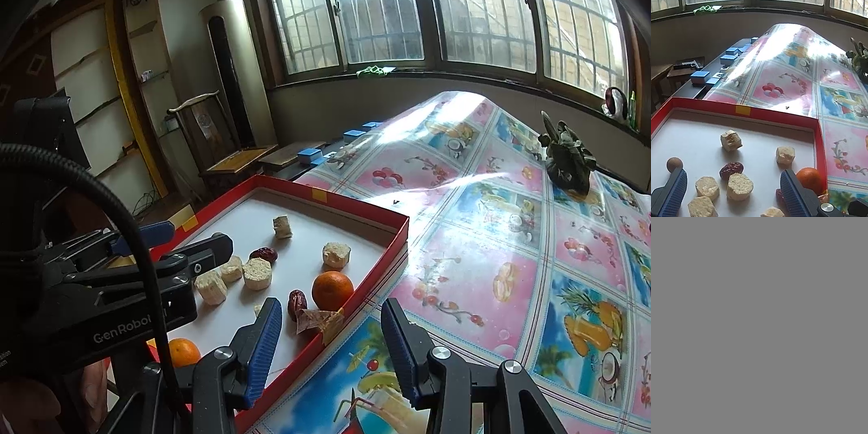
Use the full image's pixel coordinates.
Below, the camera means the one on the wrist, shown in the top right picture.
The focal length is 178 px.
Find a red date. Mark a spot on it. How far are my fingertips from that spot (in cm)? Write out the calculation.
Where the fingertips would meet: pixel (732, 176), depth ≈ 13.1 cm
Red date: pixel (731, 170), depth ≈ 21.0 cm
Forward = object depth − fingertip depth = 21.0 − 13.1 = 7.9 cm
Right of the fingertips ≈ -0.1 cm
Down from the fingertips ≈ 1.4 cm
Total distance = √(forward² + right² + down²) = √(7.9² + (-0.1)² + 1.4²) = 8.0 cm
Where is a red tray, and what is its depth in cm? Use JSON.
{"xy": [741, 109], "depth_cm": 29.2}
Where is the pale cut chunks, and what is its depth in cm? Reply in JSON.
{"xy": [740, 186], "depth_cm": 19.1}
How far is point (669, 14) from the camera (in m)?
1.403
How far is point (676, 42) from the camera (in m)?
1.449
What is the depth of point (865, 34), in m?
0.937
